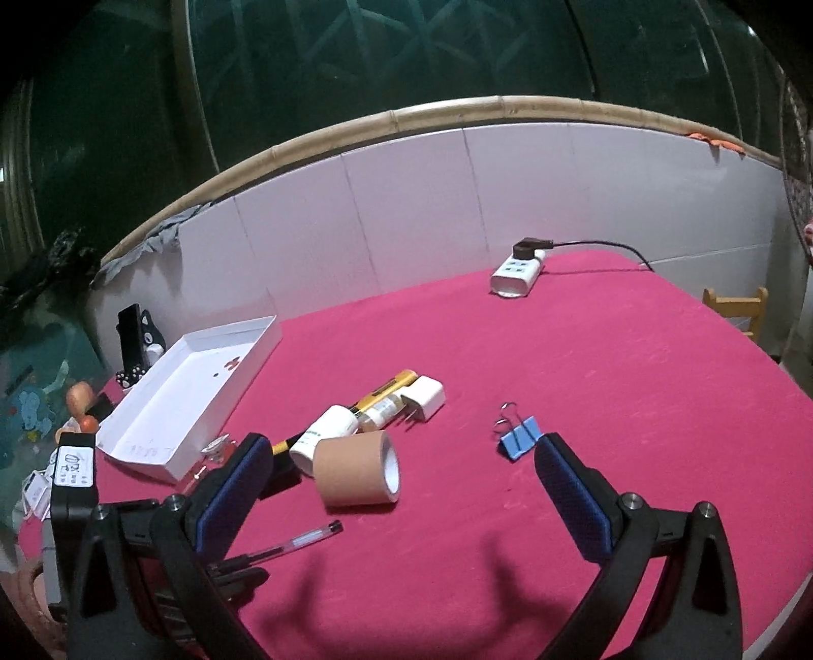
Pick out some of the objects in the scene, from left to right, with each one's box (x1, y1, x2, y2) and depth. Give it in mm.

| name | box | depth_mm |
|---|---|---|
| white cardboard box | [97, 316, 282, 483] | 343 |
| black pen | [209, 520, 343, 577] | 173 |
| white plastic bottle | [290, 405, 359, 476] | 254 |
| brown tape roll | [313, 431, 400, 507] | 190 |
| small clear bottle | [358, 388, 404, 433] | 269 |
| white power adapter | [398, 376, 446, 421] | 261 |
| white power adapter | [490, 249, 546, 299] | 400 |
| blue binder clip | [495, 402, 544, 461] | 214 |

